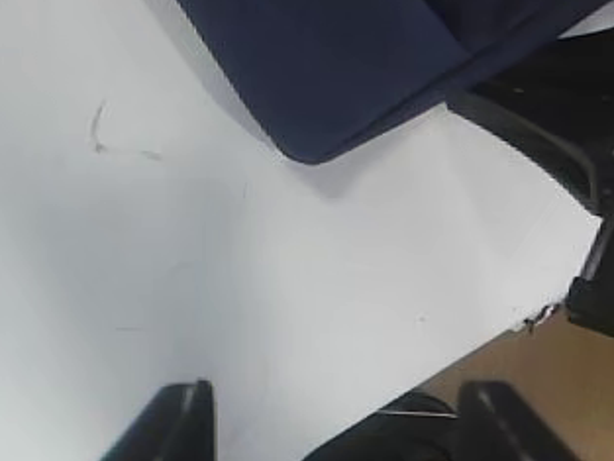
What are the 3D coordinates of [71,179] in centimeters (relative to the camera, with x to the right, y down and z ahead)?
(-9.3, -2.0, 38.3)

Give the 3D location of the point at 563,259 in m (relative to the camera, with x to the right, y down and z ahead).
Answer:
(0.123, 0.014, 0.463)

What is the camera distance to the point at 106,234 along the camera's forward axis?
387 mm

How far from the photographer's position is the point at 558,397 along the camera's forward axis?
1.336 metres

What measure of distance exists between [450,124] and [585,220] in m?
0.085

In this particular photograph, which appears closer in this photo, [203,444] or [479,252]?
[203,444]

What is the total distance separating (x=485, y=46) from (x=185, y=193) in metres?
0.160

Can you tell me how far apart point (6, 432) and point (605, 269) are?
231 millimetres

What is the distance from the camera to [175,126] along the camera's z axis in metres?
0.399

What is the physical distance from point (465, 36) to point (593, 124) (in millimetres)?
46

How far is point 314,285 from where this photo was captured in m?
0.417

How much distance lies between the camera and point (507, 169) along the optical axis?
0.455 m

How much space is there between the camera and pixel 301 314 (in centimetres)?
41.4

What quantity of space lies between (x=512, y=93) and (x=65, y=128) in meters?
0.181

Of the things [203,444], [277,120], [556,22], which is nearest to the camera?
[203,444]

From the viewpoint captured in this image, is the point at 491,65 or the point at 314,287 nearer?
the point at 491,65

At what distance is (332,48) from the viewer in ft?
1.050

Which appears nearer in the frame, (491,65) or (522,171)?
(491,65)

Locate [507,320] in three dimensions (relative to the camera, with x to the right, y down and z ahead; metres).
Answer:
(0.093, 0.042, 0.451)

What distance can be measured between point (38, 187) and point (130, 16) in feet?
0.262

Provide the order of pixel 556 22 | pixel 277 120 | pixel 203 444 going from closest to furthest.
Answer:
pixel 203 444
pixel 556 22
pixel 277 120

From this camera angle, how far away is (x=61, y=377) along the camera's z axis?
37.8 centimetres

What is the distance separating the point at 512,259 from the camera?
1.489ft
